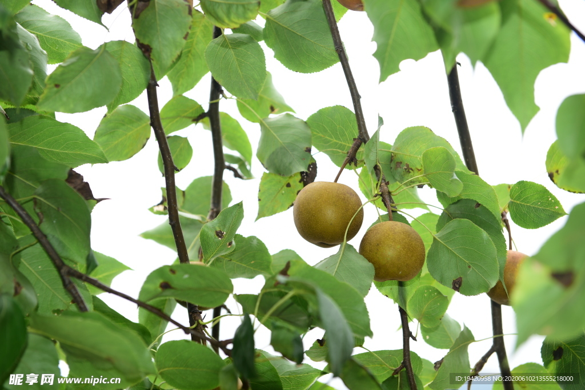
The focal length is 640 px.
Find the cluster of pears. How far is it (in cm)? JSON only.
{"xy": [376, 243], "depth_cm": 66.2}
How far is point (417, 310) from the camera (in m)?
0.783
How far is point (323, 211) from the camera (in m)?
0.679
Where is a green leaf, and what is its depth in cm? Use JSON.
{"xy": [96, 345], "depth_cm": 44.8}
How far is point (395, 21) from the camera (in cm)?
49.9
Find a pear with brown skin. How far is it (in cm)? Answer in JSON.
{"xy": [327, 213], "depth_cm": 67.8}
